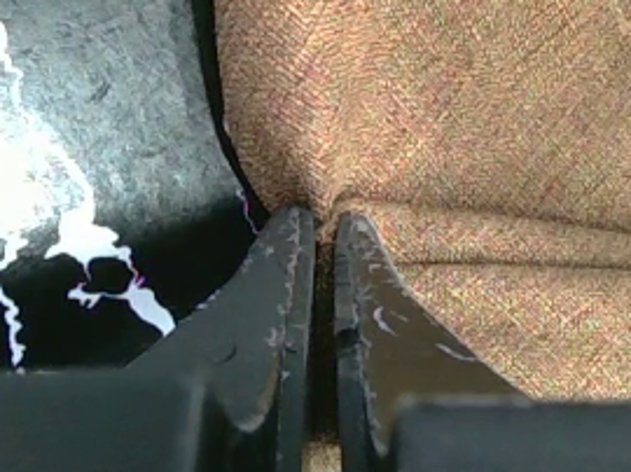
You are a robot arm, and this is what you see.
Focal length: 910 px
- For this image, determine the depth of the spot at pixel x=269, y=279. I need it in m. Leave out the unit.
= 0.114
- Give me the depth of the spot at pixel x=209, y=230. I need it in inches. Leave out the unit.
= 5.9
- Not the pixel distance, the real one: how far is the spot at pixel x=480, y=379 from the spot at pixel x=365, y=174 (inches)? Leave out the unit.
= 3.0
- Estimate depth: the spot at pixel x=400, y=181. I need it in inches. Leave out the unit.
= 6.3
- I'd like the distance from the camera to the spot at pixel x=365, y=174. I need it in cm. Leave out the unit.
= 15.6
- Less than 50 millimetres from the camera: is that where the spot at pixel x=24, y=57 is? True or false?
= False
